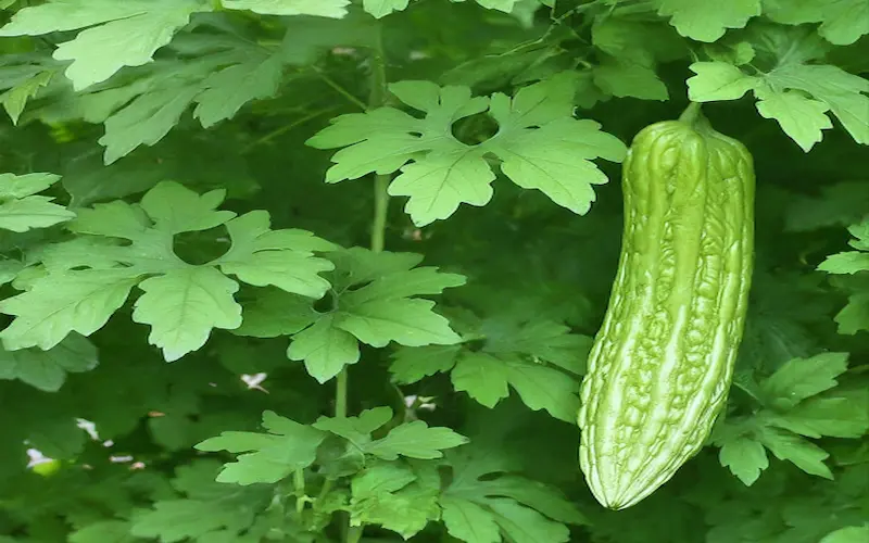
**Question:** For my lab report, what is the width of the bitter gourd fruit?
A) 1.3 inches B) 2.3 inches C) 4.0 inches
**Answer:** B

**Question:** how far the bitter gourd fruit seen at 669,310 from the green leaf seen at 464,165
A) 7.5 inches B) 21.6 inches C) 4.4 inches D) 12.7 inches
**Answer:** C

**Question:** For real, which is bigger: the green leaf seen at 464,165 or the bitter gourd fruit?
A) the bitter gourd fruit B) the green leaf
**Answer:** A

